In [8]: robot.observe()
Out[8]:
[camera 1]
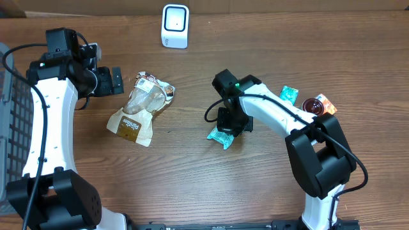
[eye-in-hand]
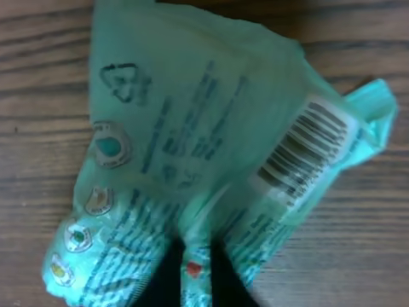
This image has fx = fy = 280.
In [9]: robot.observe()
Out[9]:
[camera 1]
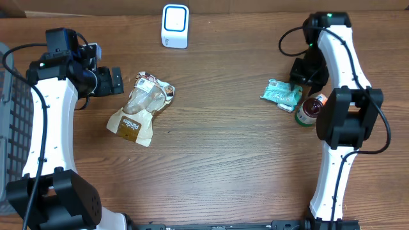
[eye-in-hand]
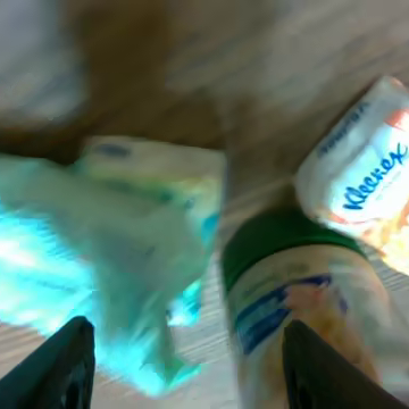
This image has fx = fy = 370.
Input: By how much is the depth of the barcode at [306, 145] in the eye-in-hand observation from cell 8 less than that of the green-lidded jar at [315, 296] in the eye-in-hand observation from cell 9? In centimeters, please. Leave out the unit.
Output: 4.8
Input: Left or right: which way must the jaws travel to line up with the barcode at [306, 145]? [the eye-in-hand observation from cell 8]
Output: right
